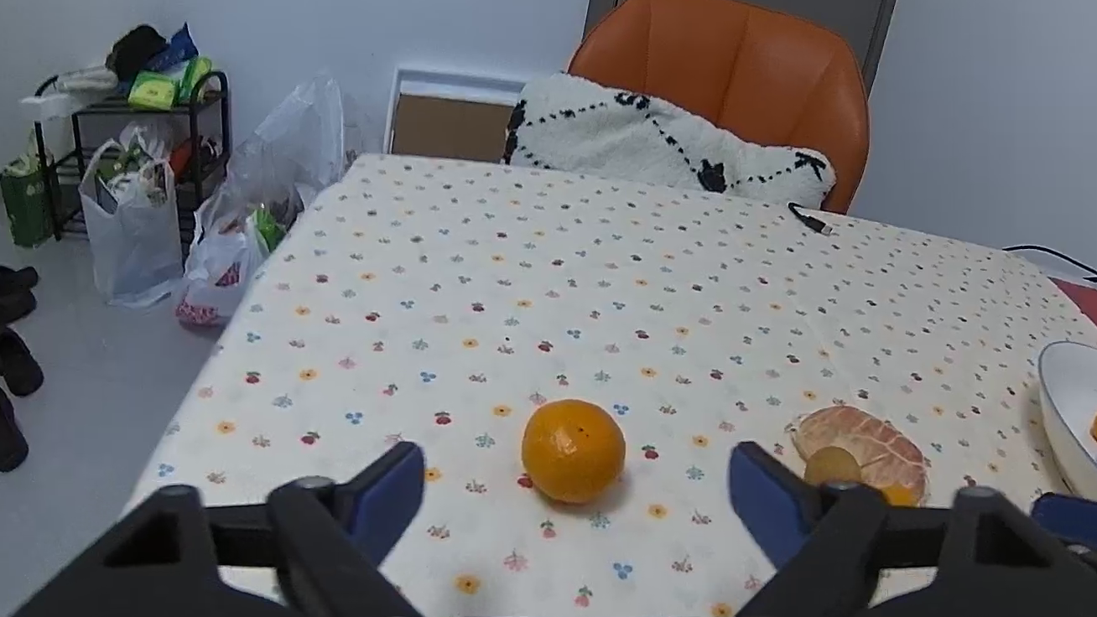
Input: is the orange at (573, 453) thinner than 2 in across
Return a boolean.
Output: true
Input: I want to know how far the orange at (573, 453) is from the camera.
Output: I'd say 21 cm.
